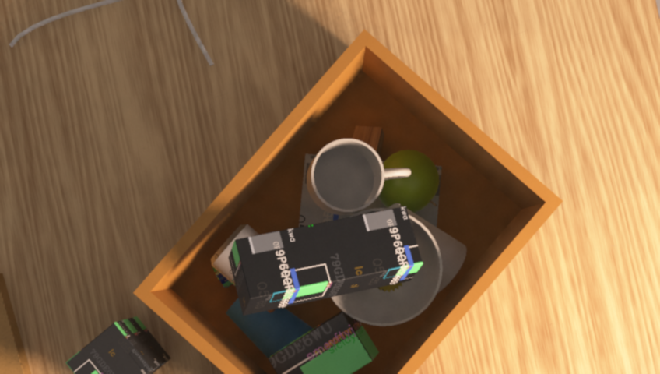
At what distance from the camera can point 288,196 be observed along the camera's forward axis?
6.319 ft

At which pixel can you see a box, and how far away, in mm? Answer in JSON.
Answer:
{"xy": [121, 351], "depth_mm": 1719}

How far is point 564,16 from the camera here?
1941 mm

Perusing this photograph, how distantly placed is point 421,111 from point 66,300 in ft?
1.692

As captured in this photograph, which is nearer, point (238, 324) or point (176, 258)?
point (176, 258)

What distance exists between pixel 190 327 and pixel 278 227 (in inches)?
10.40

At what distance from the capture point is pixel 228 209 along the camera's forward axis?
1784mm

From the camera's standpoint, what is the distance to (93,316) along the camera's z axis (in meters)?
1.921

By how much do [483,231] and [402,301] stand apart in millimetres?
194

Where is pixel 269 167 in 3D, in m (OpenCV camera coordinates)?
(-0.074, -0.023, 1.841)

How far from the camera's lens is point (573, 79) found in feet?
6.354

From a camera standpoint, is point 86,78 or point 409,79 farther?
point 86,78

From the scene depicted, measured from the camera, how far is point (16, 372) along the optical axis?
1.876 metres

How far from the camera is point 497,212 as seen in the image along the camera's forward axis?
1.925 m

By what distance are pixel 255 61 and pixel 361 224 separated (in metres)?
0.341

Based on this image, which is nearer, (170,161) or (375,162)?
(375,162)

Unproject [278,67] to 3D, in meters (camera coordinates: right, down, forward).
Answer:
(-0.067, -0.154, 1.938)

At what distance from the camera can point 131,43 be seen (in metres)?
1.939
